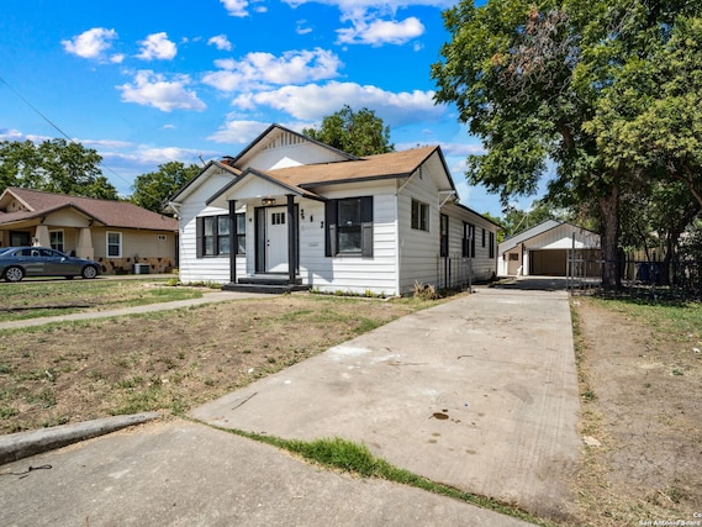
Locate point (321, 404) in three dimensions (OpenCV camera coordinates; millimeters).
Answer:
(-269, 1275, 3654)

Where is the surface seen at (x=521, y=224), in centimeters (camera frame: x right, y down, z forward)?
(2655, -616, 6295)

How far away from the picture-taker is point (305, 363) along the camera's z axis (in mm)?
4921

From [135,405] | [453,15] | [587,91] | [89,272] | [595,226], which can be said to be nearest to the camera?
[135,405]

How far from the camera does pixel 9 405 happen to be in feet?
11.4

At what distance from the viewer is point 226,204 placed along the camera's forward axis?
44.6ft

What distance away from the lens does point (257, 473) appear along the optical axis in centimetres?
251

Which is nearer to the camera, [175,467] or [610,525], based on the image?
[610,525]

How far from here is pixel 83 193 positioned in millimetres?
42732

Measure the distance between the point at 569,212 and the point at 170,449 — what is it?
25.4 metres

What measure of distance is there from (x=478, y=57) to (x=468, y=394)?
49.0 ft

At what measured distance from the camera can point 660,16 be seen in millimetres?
13205

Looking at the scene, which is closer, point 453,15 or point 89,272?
point 453,15

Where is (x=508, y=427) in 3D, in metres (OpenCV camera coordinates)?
(1.25, 1.30, 3.20)

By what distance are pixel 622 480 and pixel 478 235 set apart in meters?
19.6

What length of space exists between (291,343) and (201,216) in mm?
10385

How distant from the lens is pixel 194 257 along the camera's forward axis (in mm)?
14881

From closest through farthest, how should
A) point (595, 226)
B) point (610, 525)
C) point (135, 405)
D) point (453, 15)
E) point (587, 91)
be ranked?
point (610, 525), point (135, 405), point (587, 91), point (453, 15), point (595, 226)

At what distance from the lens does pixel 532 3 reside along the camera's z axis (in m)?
14.4

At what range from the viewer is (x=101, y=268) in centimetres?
2307

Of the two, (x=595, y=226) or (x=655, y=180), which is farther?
(x=595, y=226)

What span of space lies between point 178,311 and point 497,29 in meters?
15.2

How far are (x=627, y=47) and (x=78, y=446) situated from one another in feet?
55.7
